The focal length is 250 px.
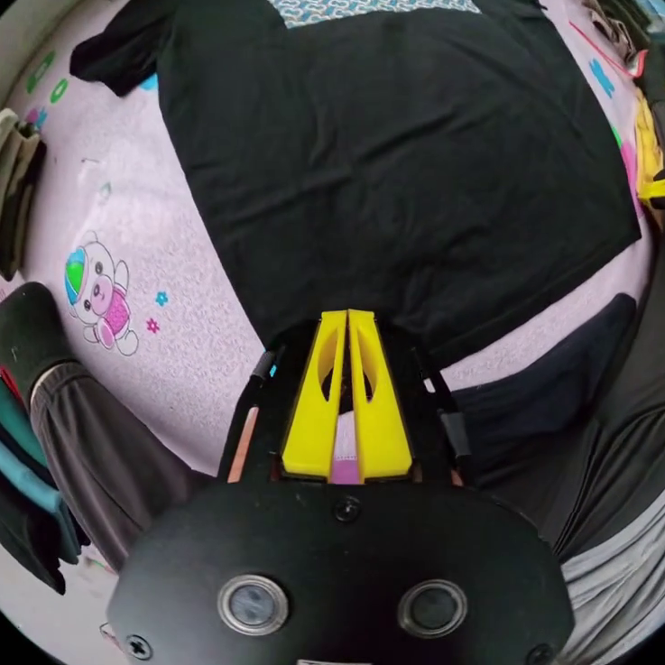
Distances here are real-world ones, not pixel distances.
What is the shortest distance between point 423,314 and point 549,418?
1.022 feet

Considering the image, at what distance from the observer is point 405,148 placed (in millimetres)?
240

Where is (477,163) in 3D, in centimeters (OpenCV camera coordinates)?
(18.3, -21.1, 24.3)

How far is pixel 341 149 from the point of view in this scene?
241mm

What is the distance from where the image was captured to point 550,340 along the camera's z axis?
0.310 m

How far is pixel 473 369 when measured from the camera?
0.317 m

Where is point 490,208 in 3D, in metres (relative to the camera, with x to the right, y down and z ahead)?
(0.201, -0.155, 0.260)

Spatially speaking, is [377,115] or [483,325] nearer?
[377,115]

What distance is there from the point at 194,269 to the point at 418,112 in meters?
0.335

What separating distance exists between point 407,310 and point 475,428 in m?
0.206

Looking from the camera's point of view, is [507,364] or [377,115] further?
[507,364]

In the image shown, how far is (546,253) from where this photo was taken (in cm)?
27.6

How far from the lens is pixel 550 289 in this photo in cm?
28.9

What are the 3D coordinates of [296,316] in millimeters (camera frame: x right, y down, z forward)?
(-42, -19, 293)

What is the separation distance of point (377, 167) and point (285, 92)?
0.150 metres

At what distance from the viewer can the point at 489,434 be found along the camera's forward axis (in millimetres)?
332

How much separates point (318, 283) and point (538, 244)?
0.314 meters

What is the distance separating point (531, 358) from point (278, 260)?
0.389 metres

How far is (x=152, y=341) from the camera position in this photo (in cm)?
30.3

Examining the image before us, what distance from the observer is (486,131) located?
22.8 cm
